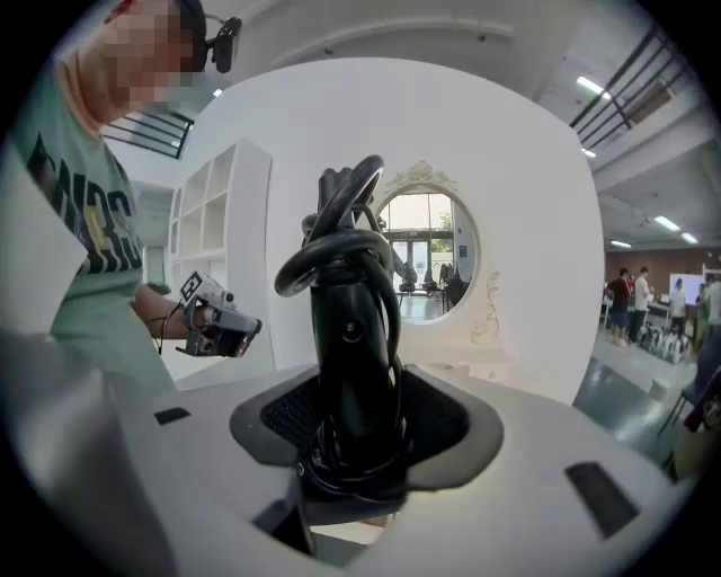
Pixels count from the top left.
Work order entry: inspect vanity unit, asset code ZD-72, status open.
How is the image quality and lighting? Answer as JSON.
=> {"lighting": "bright indoor light", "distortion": "strong fisheye", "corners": "black", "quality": "slightly soft"}
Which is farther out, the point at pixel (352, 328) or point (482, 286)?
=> point (482, 286)
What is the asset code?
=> ZD-72
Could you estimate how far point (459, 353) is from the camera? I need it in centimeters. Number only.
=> 62.2
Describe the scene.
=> A fisheye view shows a black device wrapped in thick cable on a pale surface, with a white panel and a framed mirror behind it. A person in a green shirt stands on the left with a device at their wrist. Several more people are in the large room at the right.
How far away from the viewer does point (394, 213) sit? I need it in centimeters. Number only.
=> 68.8
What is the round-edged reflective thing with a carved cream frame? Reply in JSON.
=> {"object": "mirror"}
